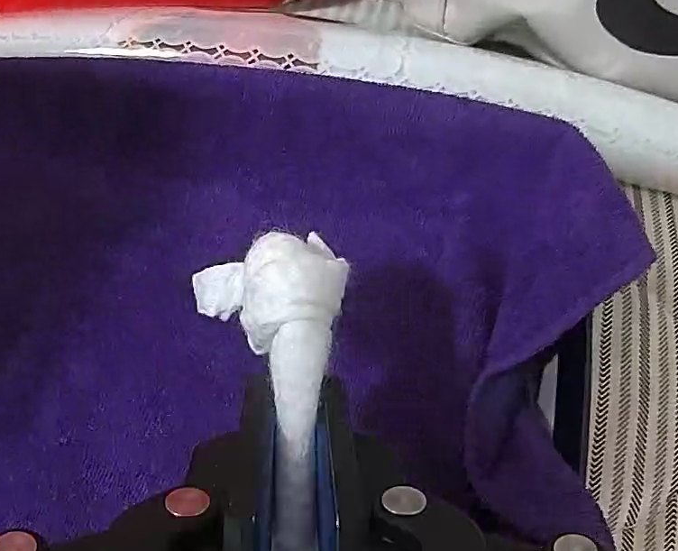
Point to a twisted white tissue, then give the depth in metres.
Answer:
[287,297], 0.118 metres

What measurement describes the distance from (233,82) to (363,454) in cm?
14.4

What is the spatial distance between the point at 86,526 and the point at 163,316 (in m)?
0.072

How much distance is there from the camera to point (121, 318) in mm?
173

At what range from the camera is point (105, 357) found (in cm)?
16.6

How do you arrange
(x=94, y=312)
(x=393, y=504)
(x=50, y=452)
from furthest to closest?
(x=94, y=312) > (x=50, y=452) > (x=393, y=504)

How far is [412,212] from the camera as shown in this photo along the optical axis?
0.183m

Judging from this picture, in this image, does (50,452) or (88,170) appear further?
(88,170)

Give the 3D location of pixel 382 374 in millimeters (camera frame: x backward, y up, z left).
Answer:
(-162, -29, -13)

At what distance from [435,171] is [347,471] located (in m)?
0.121

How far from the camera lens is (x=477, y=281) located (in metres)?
0.170

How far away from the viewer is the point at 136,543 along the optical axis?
0.063 m

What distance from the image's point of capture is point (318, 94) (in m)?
0.183

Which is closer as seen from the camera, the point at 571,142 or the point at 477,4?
the point at 571,142

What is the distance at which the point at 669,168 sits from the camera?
0.620 ft

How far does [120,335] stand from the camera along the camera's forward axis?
171 mm

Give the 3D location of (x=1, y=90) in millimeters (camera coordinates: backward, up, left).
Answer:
(-201, 80, 147)

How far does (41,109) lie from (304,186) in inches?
4.69
